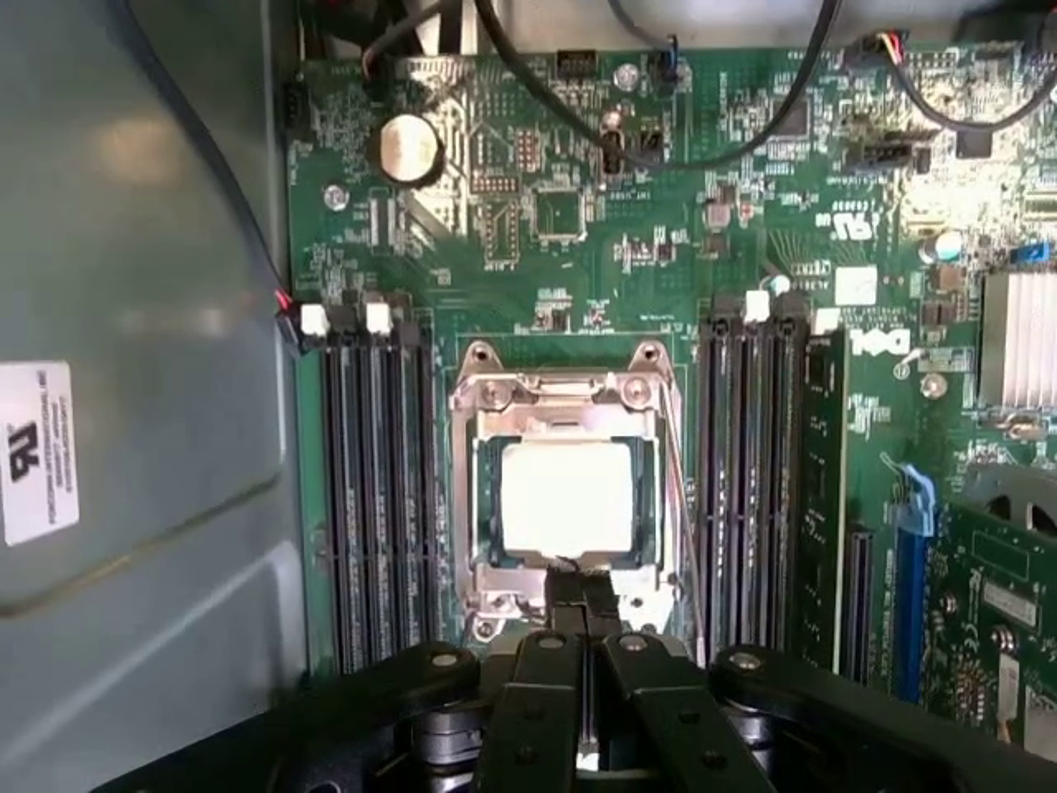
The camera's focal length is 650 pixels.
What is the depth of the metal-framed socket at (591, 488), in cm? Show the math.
Physical span ≈ 7.7 cm
Endpoints: (453, 493), (684, 485)
Span in the image = √((684 − 453)² + (493 − 485)²) = 231 px
Distance = focal length × physical span / span in the image = 650 × 7.7 / 231 = 21.7 cm
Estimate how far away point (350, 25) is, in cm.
18.1
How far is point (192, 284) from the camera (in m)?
0.16
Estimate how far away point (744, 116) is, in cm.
20.6
